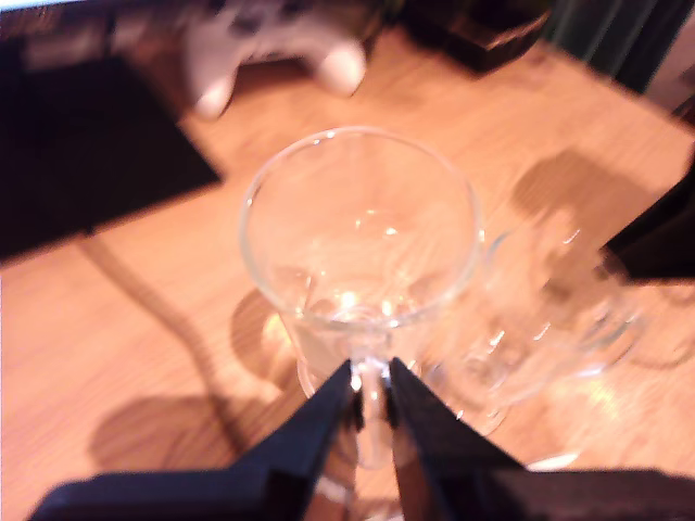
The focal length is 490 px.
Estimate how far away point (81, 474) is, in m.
0.23
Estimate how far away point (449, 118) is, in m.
0.47
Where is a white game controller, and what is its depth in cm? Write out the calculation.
Position in the image: (252, 32)
Edges: (184, 65), (350, 37)
Apparent span = sqrt((350 - 184)^2 + (65 - 37)^2) = 168 px
Actual span ≈ 15.3 cm
Distance from the camera = focal length * actual span / apparent span = 490 * 15.3 / 168 = 44.6 cm
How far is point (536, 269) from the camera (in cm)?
37.2
